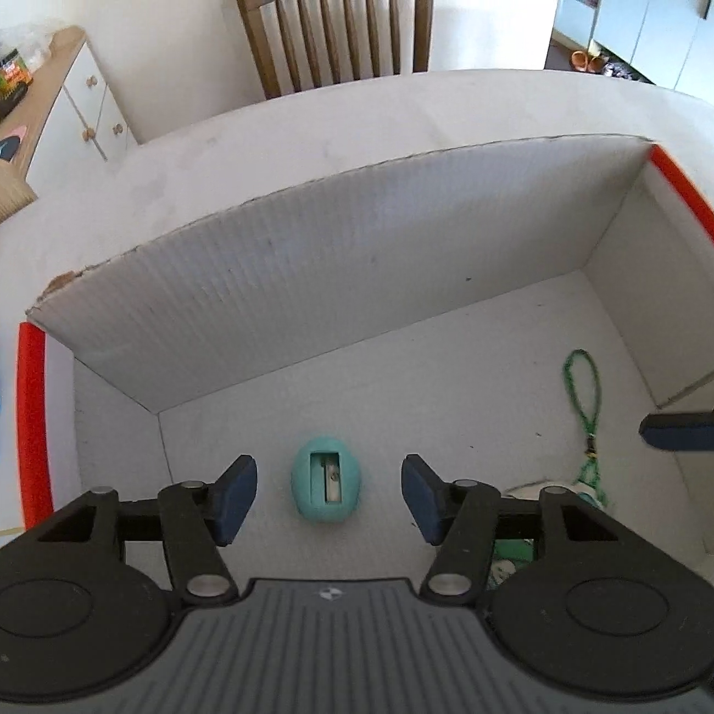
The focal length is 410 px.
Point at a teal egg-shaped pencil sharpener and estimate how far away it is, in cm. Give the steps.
Position in the image: (326, 474)
Endpoints: (325, 436), (325, 522)
Size in pixels = 522 - 436 = 86 px
Physical size: about 3.8 cm
Depth = focal length * physical size / size in pixels = 410 * 3.8 / 86 = 18.1 cm
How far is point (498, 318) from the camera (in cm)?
21.5
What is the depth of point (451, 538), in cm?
7.4
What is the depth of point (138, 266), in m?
0.125
